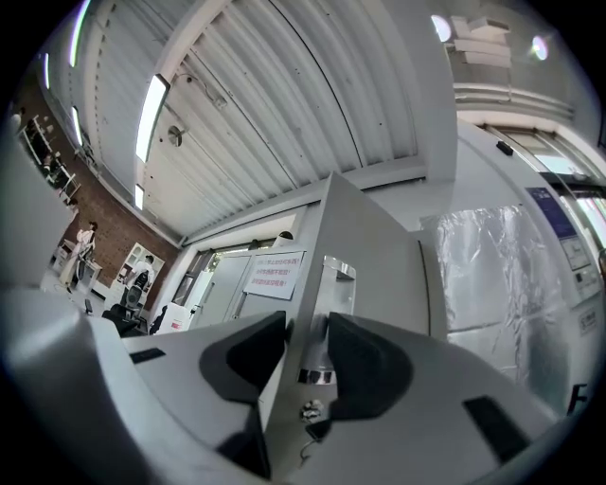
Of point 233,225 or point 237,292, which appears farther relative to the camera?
point 233,225

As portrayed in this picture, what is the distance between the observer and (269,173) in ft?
4.78

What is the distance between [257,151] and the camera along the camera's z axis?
4.096 feet

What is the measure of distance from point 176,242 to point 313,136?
190.26 inches

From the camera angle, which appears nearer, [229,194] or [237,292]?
[237,292]

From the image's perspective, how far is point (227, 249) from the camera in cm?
260.5

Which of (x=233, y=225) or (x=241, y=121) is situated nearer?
(x=241, y=121)

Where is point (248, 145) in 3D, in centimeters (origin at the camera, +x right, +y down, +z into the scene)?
(-57.7, -97.4, 120.1)

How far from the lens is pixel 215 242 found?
102.39 inches

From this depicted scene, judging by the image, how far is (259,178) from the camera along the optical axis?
1.54 m

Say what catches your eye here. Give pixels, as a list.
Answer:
- door [369,257]

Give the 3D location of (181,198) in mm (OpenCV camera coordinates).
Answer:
(-2360, -849, 2123)

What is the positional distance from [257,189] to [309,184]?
0.69 meters

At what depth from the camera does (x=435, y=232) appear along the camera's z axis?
32.6cm

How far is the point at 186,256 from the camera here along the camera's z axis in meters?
3.14

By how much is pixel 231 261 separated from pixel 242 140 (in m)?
1.24

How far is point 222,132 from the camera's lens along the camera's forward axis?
1.09 m

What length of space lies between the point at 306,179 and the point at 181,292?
380.0cm
